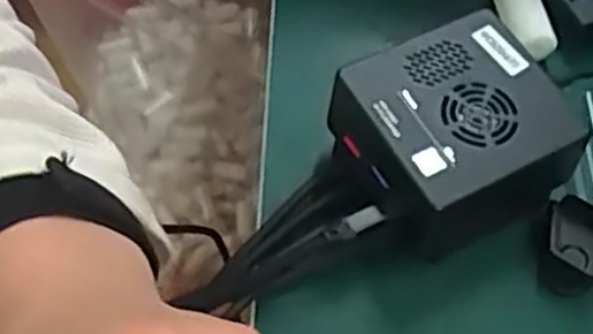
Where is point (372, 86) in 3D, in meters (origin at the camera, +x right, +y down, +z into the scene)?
(0.029, -0.031, 0.335)

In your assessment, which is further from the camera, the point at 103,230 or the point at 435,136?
the point at 435,136

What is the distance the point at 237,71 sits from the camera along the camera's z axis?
41.67 inches

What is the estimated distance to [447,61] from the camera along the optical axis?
34.4cm

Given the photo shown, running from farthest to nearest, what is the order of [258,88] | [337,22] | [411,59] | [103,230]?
[258,88] → [337,22] → [411,59] → [103,230]

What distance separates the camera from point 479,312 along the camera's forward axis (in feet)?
1.103

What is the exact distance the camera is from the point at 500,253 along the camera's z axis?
350 millimetres

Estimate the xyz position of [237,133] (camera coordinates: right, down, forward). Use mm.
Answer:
(-71, -41, 1070)

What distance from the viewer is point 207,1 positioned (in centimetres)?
113.3

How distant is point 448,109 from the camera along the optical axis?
13.04 inches

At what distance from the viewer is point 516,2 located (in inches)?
16.12

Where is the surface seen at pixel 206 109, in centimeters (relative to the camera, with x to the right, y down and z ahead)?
(-10.9, -6.9, 107.1)

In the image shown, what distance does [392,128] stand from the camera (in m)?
0.325

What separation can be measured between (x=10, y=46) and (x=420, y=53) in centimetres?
15.4

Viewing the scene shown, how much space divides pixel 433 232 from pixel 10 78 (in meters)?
0.167

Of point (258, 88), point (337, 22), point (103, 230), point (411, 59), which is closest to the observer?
point (103, 230)

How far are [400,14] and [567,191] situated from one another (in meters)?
0.127

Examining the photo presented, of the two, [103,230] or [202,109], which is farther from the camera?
[202,109]

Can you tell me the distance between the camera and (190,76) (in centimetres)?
107.8

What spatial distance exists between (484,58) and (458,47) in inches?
0.43

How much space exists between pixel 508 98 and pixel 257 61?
0.734 metres

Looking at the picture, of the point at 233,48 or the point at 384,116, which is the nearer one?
the point at 384,116

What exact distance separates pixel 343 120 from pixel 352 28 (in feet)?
0.298
